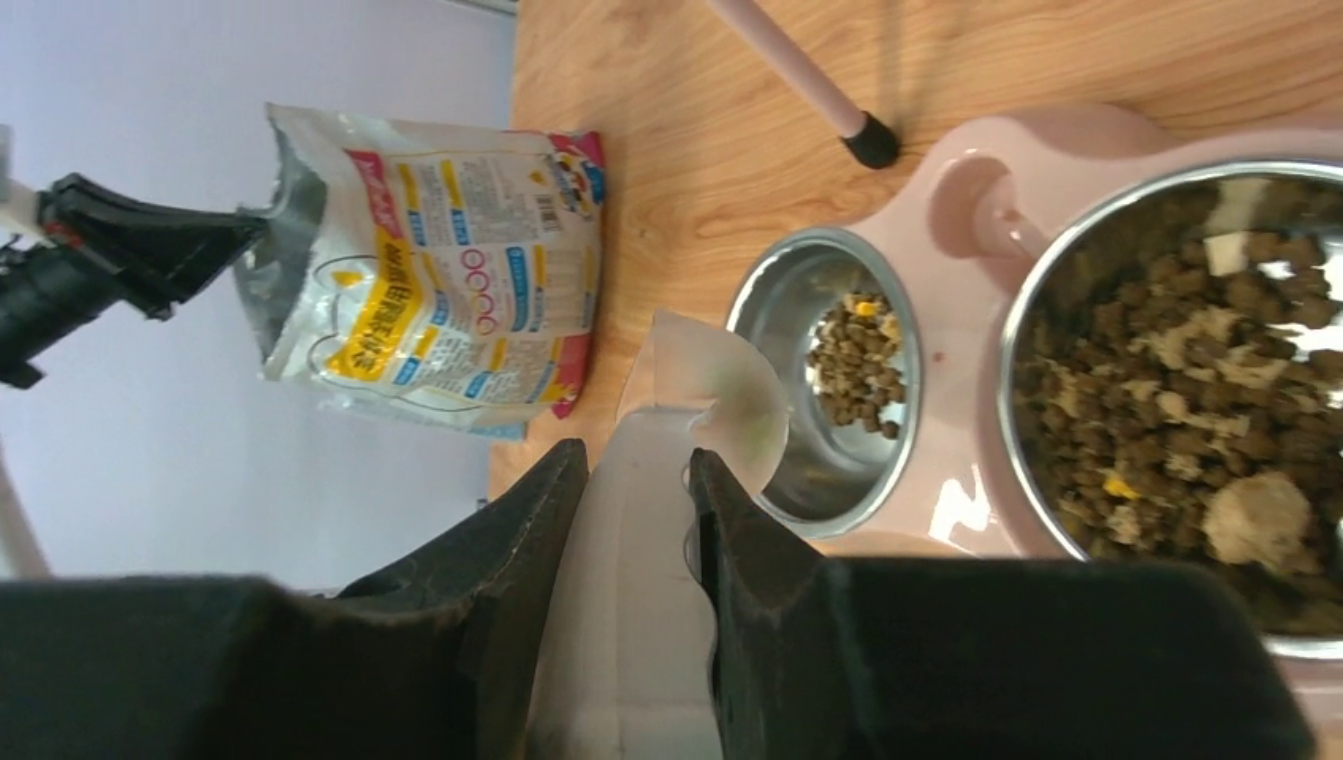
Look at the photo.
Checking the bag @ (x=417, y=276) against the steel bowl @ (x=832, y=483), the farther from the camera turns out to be the bag.
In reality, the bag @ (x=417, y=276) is 27.8 centimeters wide.
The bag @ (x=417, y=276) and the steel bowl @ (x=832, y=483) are 33.8 centimeters apart.
